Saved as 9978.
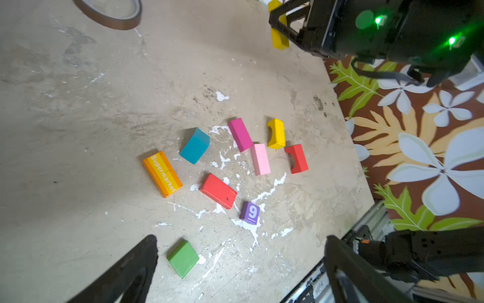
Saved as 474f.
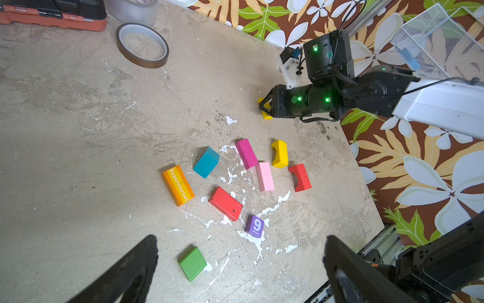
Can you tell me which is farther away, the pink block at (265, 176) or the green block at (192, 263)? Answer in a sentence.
Between the pink block at (265, 176) and the green block at (192, 263), the object deeper in the scene is the pink block.
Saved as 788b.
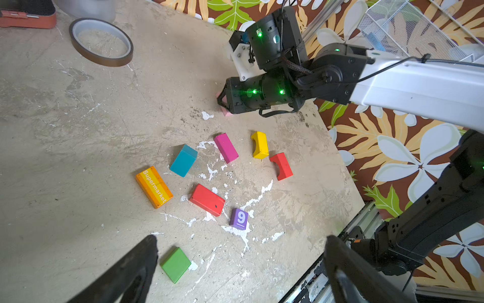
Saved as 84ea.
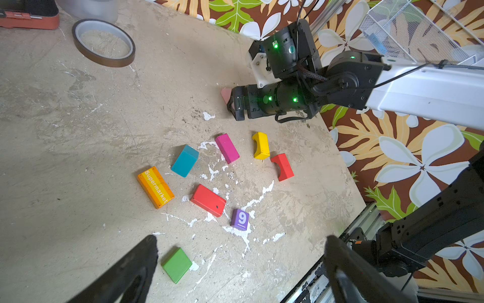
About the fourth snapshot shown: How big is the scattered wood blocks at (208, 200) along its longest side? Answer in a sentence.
Judging from the image, the scattered wood blocks at (208, 200) are about 6.1 centimeters long.
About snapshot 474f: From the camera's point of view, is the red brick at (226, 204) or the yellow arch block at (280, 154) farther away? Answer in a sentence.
Seen from the camera, of the yellow arch block at (280, 154) and the red brick at (226, 204) the further one is the yellow arch block.
